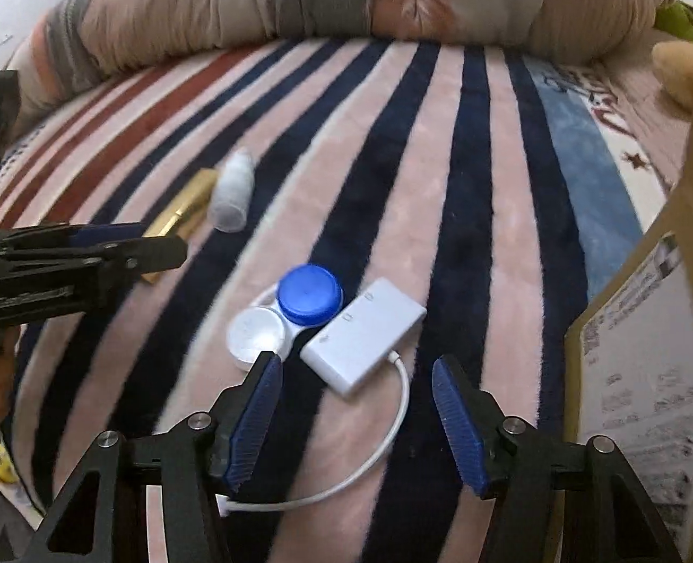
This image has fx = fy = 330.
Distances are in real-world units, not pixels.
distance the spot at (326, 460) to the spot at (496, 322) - 4.0 inches.
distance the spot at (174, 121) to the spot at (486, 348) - 14.1 inches.
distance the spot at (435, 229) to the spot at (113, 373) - 7.9 inches.
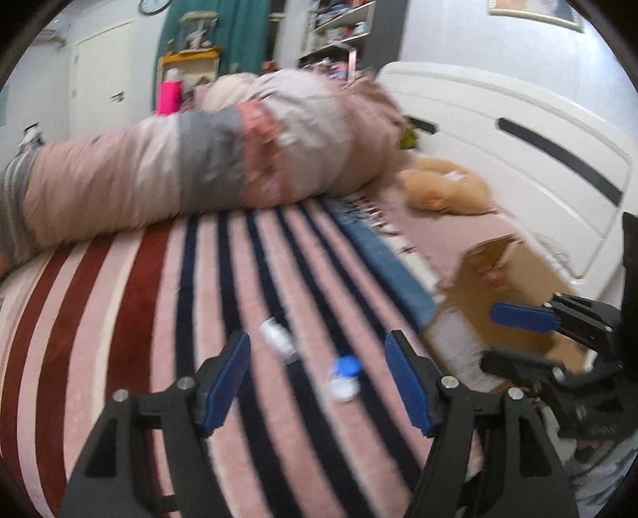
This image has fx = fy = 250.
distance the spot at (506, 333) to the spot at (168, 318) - 16.8 inches.
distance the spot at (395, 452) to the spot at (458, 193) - 22.1 inches.
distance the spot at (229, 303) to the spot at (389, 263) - 12.4 inches.
